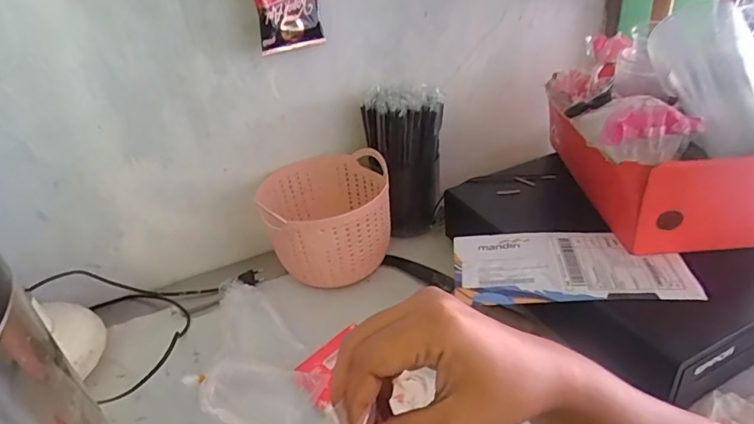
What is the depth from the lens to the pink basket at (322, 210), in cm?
66.9
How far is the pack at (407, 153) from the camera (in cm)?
71.1
